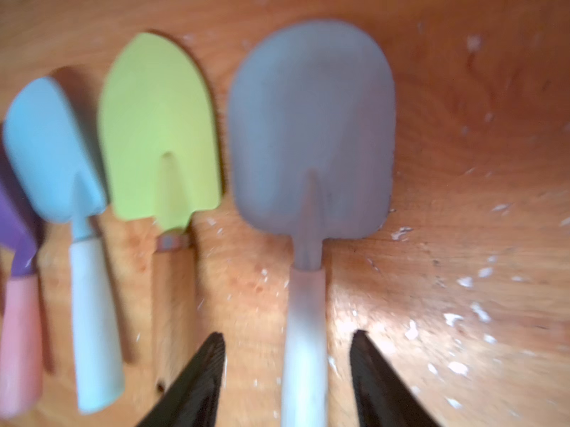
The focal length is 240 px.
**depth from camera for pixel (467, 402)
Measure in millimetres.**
approx. 110 mm

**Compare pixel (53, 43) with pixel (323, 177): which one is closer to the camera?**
pixel (323, 177)

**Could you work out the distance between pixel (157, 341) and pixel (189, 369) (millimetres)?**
approx. 70 mm

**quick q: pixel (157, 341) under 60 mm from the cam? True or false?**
false

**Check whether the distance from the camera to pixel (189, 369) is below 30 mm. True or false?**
false

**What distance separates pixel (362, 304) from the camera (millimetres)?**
approx. 119 mm

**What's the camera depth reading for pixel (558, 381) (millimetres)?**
approx. 97 mm

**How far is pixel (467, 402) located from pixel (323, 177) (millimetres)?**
approx. 117 mm

